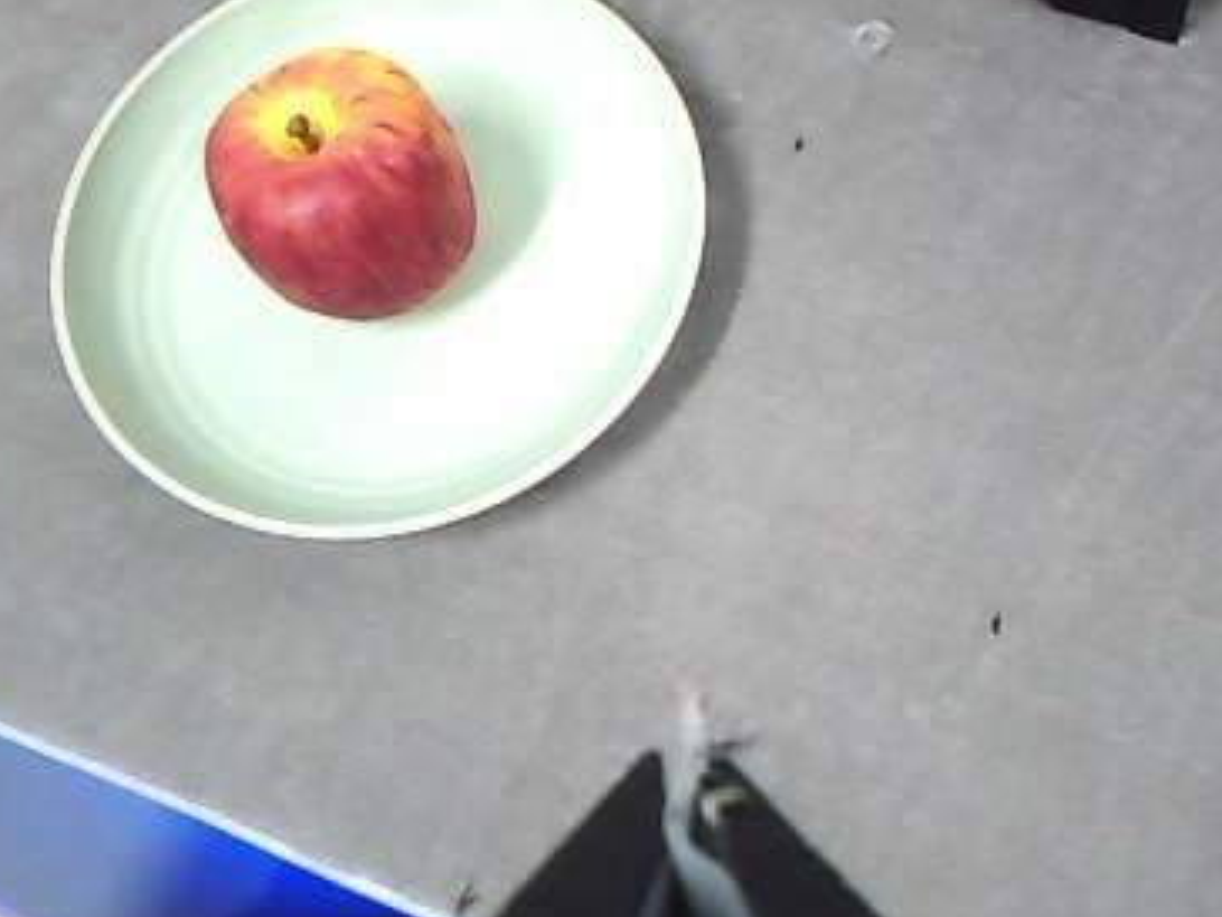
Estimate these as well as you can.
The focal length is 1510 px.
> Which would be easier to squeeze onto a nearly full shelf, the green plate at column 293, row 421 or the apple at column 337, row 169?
the apple
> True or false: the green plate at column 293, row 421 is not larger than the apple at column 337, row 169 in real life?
false
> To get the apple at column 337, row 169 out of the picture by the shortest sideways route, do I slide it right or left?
left
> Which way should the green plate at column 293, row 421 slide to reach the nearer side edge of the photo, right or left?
left
